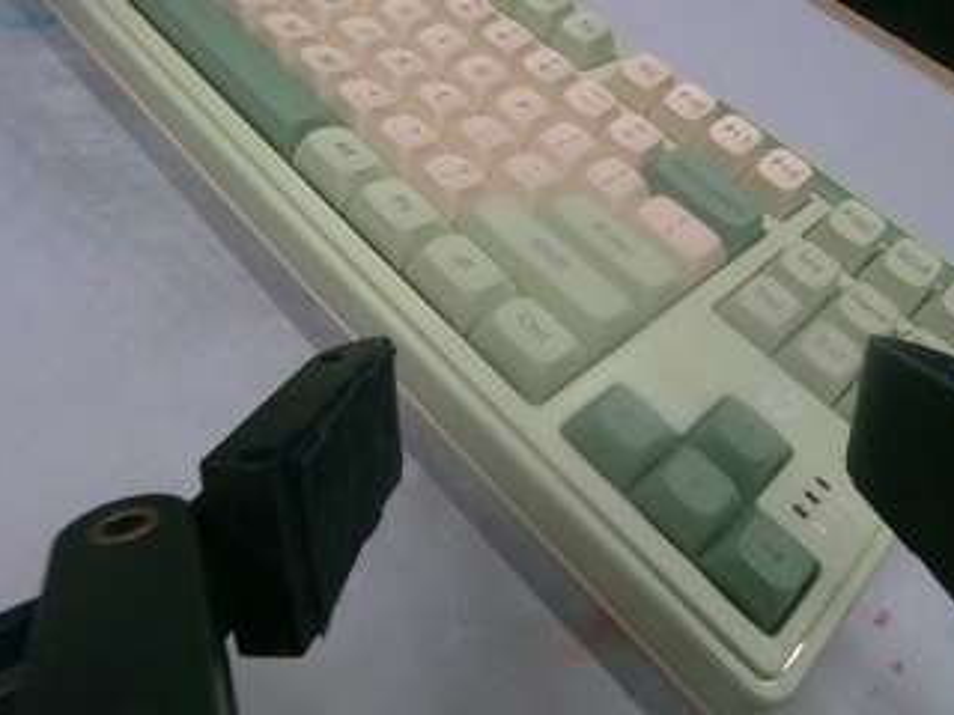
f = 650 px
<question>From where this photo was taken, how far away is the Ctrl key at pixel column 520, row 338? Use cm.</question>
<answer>About 14.1 cm</answer>
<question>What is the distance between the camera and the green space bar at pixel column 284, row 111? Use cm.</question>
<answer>About 16.7 cm</answer>
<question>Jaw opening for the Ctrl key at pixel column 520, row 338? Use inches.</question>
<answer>About 0.9 in</answer>
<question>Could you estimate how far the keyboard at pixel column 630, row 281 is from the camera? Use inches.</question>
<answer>About 6.3 in</answer>
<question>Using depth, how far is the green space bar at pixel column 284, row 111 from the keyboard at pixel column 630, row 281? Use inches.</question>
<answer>About 3.9 in</answer>
